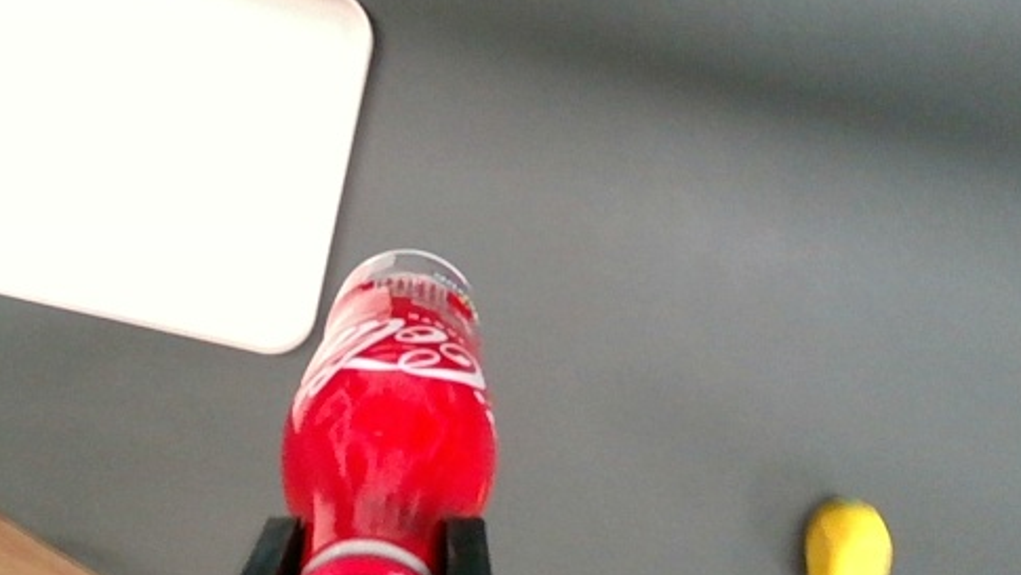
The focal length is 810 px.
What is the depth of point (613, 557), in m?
0.63
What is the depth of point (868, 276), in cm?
60.9
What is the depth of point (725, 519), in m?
0.63
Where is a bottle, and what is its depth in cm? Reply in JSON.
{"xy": [386, 451], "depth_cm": 16.0}
